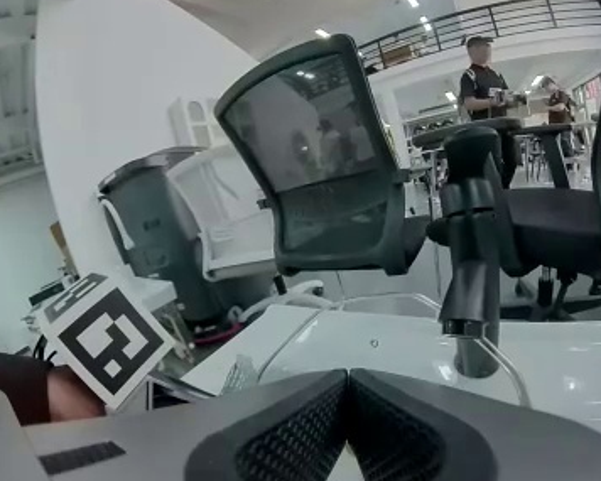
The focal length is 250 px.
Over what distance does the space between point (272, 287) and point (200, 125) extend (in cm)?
208.3

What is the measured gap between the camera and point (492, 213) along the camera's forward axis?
0.161 metres

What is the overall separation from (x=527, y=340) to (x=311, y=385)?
0.838ft

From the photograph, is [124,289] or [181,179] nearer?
[124,289]

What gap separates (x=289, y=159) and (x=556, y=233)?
2.294 feet

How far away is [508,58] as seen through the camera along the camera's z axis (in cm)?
327.8

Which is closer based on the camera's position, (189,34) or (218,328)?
(218,328)

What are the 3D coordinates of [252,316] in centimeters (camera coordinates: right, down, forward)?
(-27.3, 41.8, 139.2)

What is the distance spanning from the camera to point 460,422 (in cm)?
5.3

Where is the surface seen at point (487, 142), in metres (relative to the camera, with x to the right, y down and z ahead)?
(0.107, -0.059, 0.118)

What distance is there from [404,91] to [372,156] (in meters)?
5.679

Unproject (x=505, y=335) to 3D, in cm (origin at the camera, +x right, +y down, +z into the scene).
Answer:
(21.8, 10.5, 20.9)

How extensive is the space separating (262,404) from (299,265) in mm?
746

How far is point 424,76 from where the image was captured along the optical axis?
4.588 m

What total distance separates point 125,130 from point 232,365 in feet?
8.547

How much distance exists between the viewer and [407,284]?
1.134 meters

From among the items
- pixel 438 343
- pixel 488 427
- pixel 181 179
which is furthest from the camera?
pixel 181 179

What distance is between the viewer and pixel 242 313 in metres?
1.405

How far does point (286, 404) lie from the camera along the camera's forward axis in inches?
2.99

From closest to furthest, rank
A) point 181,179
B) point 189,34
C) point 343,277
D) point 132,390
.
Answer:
point 132,390 < point 181,179 < point 343,277 < point 189,34

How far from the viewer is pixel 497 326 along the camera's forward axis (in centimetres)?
17.6

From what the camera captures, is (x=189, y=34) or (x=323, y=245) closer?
(x=323, y=245)

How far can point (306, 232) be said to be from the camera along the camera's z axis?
2.695ft
